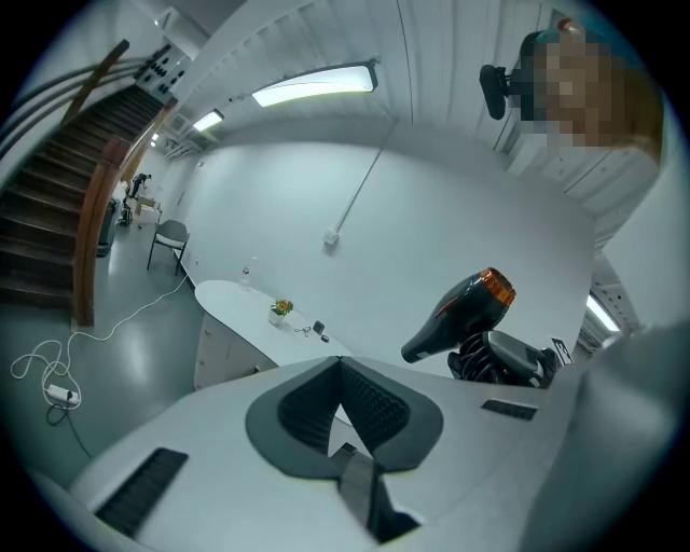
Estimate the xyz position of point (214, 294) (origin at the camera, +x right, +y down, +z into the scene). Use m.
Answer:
(-0.697, 0.108, 0.731)

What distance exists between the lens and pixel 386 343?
2.998ft

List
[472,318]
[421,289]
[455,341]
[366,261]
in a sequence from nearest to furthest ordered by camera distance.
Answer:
[472,318], [455,341], [421,289], [366,261]

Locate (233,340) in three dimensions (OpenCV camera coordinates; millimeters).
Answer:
(-620, 366, 771)

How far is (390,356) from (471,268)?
70.8cm

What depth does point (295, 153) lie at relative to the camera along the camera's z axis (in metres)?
1.414

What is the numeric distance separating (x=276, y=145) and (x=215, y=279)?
174.8 cm

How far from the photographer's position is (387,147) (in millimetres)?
1088

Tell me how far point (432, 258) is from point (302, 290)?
886 millimetres

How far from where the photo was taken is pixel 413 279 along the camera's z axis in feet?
2.998

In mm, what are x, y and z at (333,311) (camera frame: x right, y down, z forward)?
(-71, 237, 1042)

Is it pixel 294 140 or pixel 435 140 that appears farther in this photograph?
pixel 294 140

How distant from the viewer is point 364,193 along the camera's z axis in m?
1.088

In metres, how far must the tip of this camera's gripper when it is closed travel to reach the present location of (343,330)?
0.944

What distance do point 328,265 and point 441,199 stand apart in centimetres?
87.5

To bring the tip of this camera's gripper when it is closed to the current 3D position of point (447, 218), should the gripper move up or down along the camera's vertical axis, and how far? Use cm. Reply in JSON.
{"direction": "up", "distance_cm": 40.8}

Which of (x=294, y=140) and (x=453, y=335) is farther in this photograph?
(x=294, y=140)

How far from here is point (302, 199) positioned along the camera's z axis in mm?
1266

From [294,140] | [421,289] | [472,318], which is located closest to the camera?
[472,318]

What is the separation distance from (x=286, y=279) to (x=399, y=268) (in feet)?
2.677

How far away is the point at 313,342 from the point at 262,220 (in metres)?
1.205

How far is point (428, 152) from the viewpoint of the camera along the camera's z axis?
97.8 centimetres

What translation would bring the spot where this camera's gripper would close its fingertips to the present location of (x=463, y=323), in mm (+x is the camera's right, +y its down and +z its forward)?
(150, 12, 75)

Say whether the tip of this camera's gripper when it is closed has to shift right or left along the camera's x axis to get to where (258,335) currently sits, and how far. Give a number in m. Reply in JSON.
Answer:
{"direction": "left", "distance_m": 0.384}

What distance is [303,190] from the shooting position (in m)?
1.281

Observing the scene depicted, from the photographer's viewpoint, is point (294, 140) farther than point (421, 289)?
Yes

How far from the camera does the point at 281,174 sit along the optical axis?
4.663 ft
